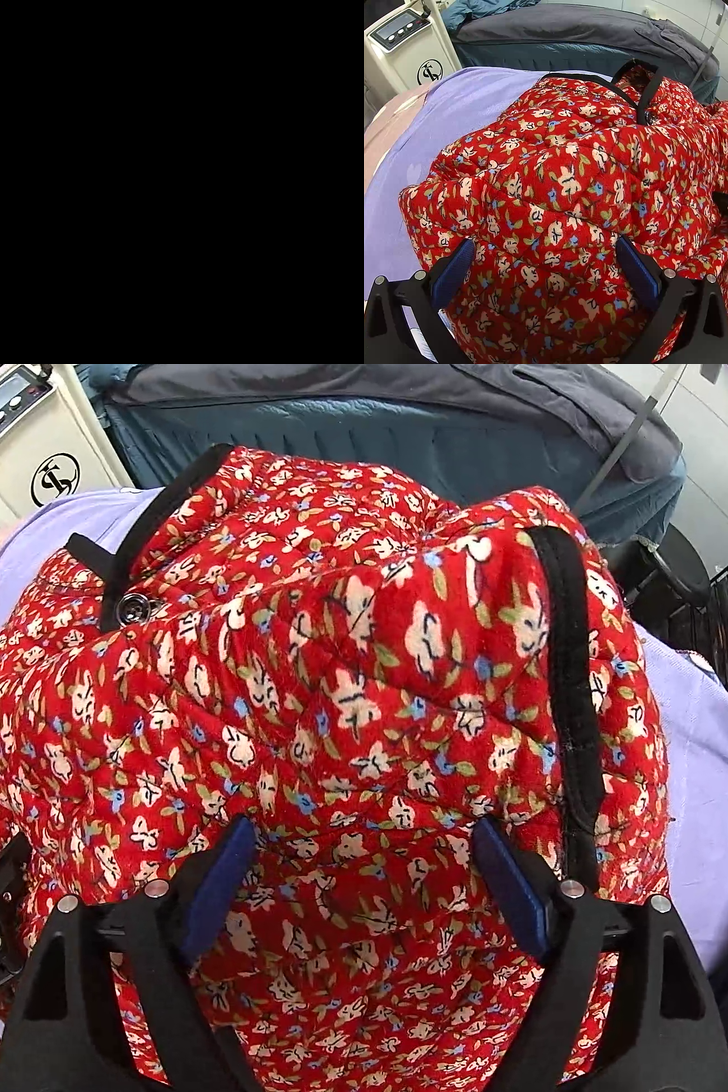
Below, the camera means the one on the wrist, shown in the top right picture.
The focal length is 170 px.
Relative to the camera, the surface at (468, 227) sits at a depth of 100 mm.
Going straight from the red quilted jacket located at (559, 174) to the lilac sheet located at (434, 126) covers 263 mm.
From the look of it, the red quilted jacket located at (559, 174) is 89 mm from the camera.
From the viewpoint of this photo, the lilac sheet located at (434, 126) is 236 mm away.
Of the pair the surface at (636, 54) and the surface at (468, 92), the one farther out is the surface at (636, 54).
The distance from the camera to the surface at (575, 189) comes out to 89 mm.
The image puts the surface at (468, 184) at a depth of 99 mm.
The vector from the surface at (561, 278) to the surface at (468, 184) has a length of 79 mm.
